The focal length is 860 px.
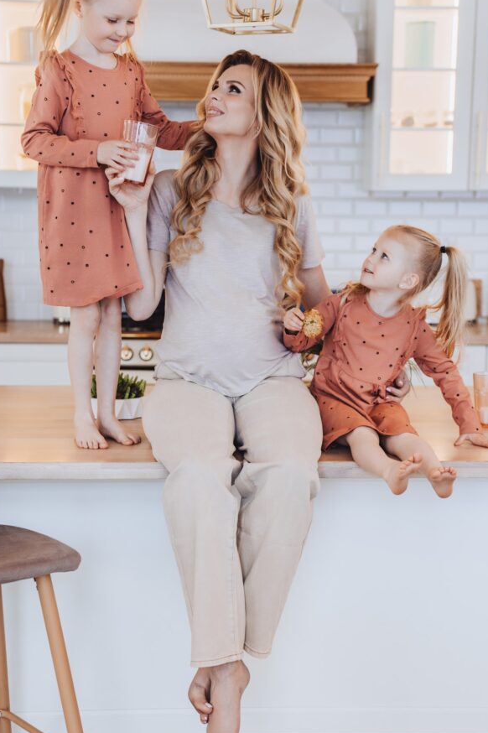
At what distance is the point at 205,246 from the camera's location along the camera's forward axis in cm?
209

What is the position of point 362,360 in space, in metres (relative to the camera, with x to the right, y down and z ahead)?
(0.28, -0.01, 2.03)

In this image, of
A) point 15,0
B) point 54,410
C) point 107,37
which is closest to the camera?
point 107,37

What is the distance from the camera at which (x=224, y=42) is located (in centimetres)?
355

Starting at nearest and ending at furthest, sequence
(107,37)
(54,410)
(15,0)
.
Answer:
(107,37)
(54,410)
(15,0)

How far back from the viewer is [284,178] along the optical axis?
7.06ft

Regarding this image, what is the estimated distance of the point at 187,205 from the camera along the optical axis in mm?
2100

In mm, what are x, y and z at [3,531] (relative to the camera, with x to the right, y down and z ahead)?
(-490, 336, 1763)

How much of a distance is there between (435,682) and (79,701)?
0.84 meters

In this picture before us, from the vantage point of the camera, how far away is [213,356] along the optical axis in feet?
6.66

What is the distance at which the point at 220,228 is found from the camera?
2110 millimetres

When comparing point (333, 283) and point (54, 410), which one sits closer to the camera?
point (54, 410)

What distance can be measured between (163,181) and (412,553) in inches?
42.7

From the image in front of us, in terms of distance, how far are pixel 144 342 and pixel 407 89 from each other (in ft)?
5.28

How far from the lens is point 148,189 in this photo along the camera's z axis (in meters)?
1.94

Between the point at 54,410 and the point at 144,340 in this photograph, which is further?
the point at 144,340

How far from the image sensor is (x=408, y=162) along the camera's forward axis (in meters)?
3.85

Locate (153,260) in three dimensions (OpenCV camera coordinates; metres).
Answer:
(-0.22, -0.26, 2.09)

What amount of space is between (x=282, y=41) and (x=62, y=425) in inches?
87.1

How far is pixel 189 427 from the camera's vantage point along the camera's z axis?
1803 millimetres

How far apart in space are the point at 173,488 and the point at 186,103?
9.16ft

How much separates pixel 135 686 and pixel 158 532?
381mm

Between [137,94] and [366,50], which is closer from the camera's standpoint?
[137,94]
